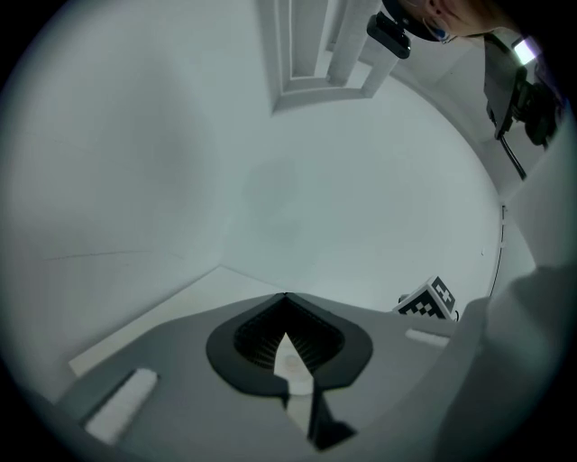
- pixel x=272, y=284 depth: 59.0 cm
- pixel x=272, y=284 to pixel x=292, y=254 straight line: 16.8 cm
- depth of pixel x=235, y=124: 36.7 cm
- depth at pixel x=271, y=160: 59.7 cm
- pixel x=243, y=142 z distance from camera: 46.2 cm
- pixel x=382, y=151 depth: 60.2 cm
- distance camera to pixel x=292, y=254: 60.2 cm
